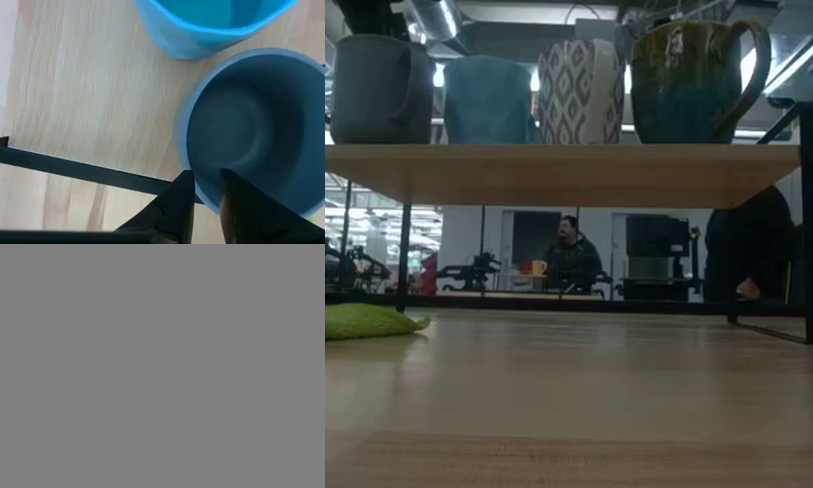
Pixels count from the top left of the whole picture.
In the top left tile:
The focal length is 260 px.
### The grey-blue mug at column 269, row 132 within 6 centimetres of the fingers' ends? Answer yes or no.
No

